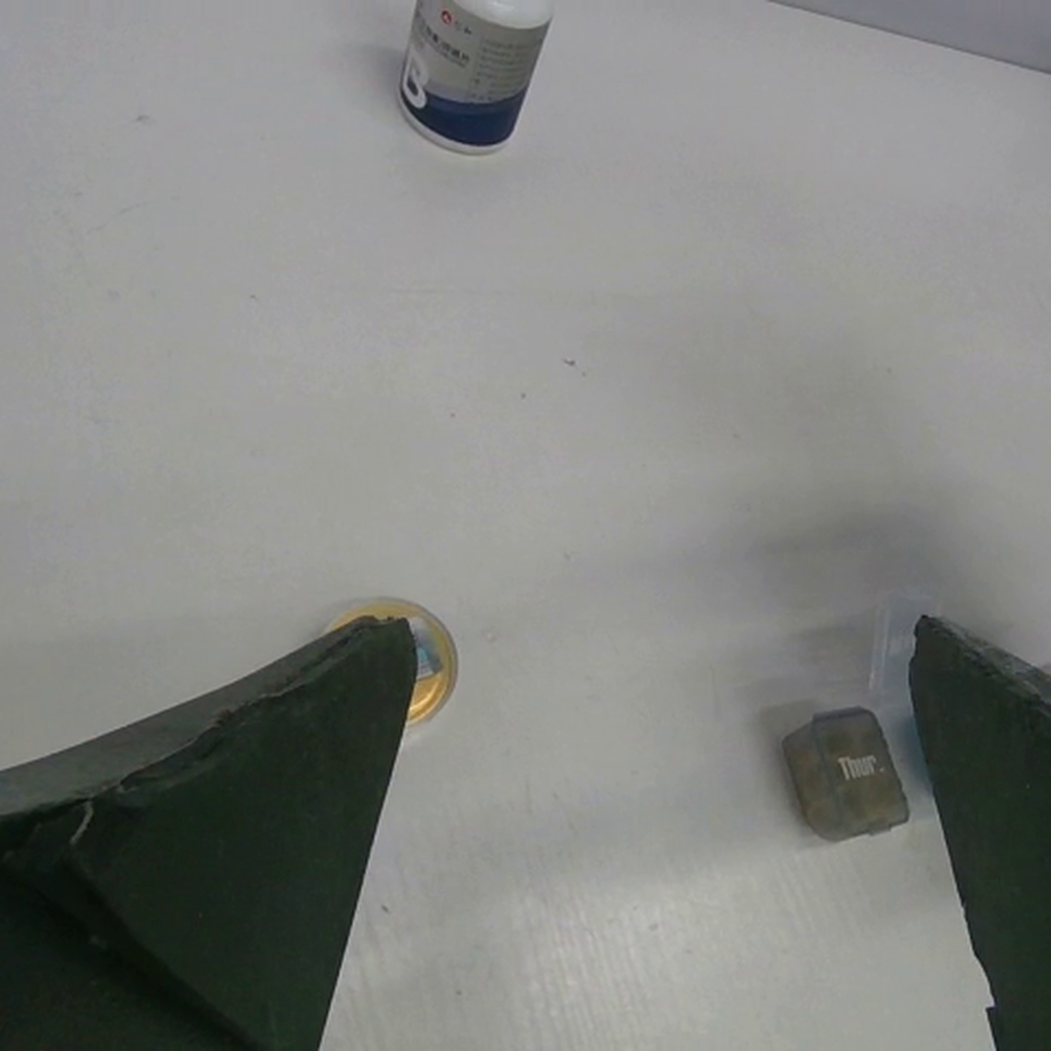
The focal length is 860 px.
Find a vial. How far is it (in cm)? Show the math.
Location: (471, 49)
Opposite edges: (405, 55), (528, 81)
Apparent span = sqrt((528 - 405)^2 + (81 - 55)^2) = 126 px
Real span ≈ 4.8 cm
Depth = focal length * real span / apparent span = 860 * 4.8 / 126 = 32.8 cm
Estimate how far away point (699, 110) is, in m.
0.463
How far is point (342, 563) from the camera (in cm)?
26.0
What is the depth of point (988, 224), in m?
0.539
